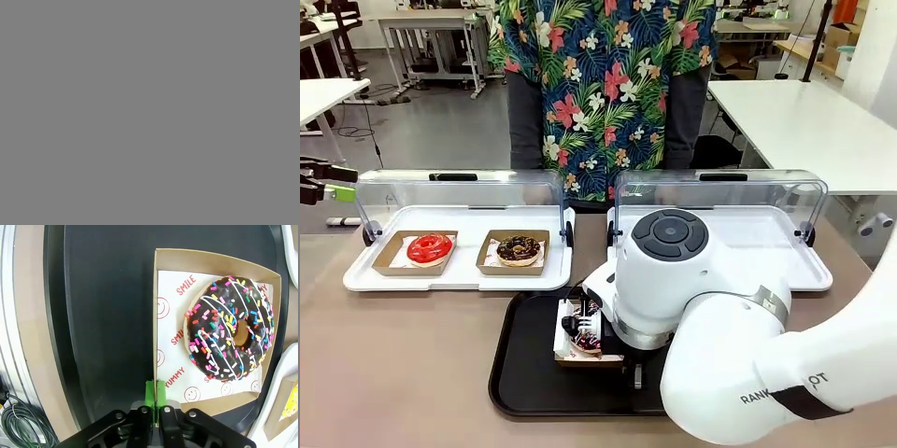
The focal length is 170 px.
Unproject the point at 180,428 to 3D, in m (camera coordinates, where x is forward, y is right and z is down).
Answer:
(0.086, 0.018, 0.051)

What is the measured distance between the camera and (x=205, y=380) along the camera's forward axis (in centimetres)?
15.7

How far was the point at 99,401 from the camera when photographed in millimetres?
158

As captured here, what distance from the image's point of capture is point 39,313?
125 mm

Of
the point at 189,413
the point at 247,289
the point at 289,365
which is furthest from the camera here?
the point at 289,365

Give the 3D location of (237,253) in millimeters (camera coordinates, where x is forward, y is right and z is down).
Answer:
(141, 92, -90)

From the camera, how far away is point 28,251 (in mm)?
107

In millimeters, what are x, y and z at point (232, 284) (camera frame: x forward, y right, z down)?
(115, 64, -43)

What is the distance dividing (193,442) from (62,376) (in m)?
0.12

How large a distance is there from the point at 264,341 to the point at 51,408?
0.22m

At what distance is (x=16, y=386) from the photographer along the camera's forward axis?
285mm

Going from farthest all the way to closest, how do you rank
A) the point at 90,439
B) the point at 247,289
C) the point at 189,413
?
the point at 247,289 → the point at 189,413 → the point at 90,439

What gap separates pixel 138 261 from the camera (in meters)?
0.13

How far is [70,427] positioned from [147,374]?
11.2 centimetres

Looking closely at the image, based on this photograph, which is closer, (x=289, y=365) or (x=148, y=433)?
(x=148, y=433)

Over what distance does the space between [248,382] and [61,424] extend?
8.55 inches

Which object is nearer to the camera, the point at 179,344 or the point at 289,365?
the point at 179,344

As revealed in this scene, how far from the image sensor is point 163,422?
0.09 m

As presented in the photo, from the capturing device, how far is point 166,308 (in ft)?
0.47

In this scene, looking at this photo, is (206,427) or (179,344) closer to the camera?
(206,427)

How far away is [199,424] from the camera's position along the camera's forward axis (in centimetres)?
8.4

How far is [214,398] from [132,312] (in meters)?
0.12

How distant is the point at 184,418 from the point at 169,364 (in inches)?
2.60
